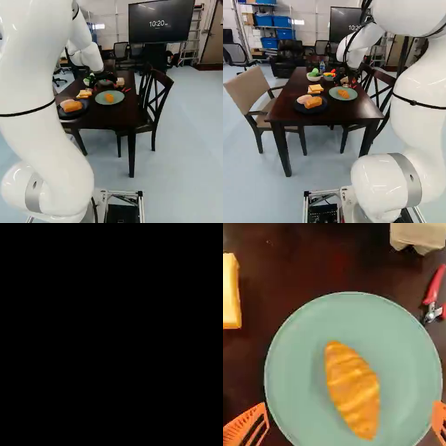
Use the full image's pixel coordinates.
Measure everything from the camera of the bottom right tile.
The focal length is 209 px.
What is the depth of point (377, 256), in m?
0.375
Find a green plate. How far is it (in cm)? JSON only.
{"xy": [296, 359], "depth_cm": 30.9}
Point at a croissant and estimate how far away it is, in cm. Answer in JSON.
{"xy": [351, 389], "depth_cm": 26.8}
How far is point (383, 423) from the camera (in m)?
0.303
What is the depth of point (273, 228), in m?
0.367
